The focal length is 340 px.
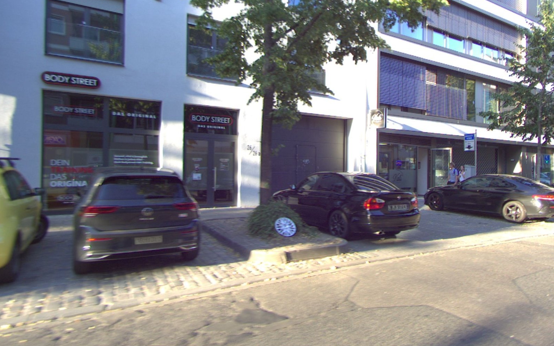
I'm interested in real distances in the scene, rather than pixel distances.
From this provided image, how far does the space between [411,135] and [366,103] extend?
3663 mm

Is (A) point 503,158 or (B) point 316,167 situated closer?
(B) point 316,167

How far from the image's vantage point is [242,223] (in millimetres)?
7995

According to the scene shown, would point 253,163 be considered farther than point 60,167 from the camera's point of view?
Yes

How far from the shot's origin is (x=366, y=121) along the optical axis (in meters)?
14.9

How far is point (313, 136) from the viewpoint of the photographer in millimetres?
14346

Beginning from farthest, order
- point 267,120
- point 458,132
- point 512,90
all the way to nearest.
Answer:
point 458,132
point 512,90
point 267,120

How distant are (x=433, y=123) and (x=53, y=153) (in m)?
16.0

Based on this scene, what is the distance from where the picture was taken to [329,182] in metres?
8.08

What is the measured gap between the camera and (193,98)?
1157 centimetres

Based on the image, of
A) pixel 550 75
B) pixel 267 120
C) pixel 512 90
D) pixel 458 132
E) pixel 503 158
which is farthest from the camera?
pixel 503 158

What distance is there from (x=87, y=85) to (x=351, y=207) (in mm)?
8284

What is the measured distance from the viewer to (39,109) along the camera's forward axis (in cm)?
988

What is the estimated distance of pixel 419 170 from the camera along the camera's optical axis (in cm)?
1833

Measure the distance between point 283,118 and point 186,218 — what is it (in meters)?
3.26

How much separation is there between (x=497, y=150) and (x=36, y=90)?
24296mm

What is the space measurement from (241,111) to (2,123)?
6619mm

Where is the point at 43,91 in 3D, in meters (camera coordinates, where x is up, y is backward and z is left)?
(2.21, -9.99, 6.50)

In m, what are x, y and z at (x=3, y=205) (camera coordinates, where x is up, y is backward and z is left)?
(-0.39, -4.56, 3.42)

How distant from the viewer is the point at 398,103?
632 inches

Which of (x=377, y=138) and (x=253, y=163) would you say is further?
(x=377, y=138)

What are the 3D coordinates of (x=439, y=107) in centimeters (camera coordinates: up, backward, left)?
(334, -1746, -859)

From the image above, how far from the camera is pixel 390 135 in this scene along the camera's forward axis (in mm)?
15973
